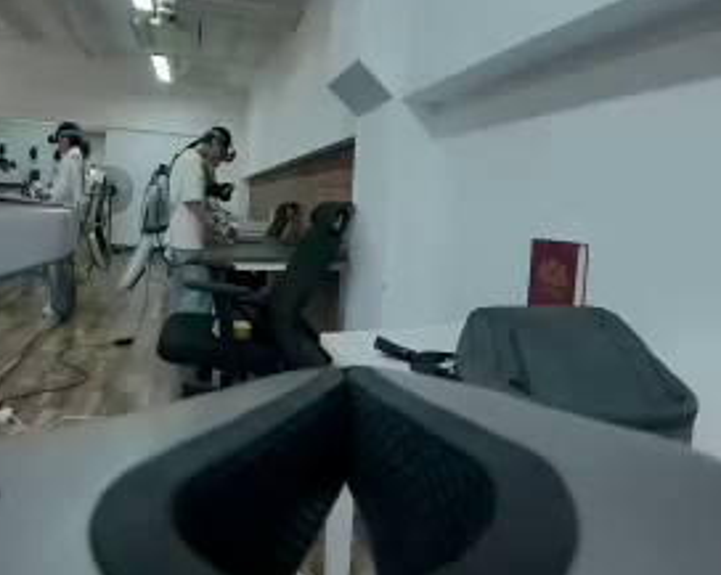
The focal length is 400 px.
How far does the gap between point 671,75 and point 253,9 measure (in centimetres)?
350.7

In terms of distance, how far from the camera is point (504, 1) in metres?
0.896

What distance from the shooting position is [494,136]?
1228mm

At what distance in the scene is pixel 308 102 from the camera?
2.823m

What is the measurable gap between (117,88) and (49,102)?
1.017 m

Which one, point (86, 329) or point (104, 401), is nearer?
point (104, 401)

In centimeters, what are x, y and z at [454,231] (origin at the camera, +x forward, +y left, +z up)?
(147.0, -35.1, 19.7)

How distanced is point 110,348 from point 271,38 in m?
3.429

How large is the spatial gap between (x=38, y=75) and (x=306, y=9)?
4190 mm

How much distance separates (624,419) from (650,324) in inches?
16.24

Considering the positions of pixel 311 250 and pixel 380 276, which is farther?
pixel 311 250

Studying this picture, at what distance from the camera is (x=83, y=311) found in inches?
120.09

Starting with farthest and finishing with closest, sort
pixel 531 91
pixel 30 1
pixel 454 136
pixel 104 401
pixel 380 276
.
pixel 30 1 > pixel 104 401 > pixel 380 276 > pixel 454 136 > pixel 531 91

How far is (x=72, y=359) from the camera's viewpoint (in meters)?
2.250

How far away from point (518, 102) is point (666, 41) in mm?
499

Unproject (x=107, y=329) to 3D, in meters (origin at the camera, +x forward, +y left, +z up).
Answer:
(2.780, 1.870, -0.405)

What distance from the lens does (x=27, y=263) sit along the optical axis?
14.8 centimetres

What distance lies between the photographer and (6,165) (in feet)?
14.105

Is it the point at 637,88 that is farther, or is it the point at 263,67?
the point at 263,67

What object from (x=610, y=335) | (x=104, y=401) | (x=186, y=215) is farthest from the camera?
(x=186, y=215)

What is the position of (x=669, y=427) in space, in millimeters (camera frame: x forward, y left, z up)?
(517, -437, -228)

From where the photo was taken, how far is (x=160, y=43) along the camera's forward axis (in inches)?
143.50

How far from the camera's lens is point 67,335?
8.370 feet
